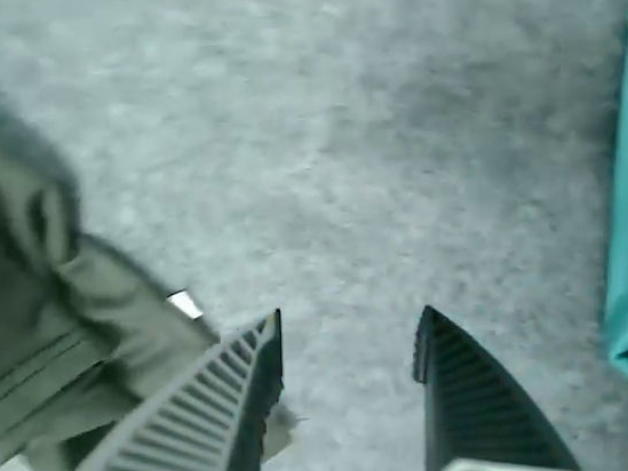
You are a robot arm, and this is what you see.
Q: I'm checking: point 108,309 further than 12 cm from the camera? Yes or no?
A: Yes.
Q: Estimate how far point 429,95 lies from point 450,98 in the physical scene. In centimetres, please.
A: About 0.8 cm.
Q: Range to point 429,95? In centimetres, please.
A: About 20.8 cm.
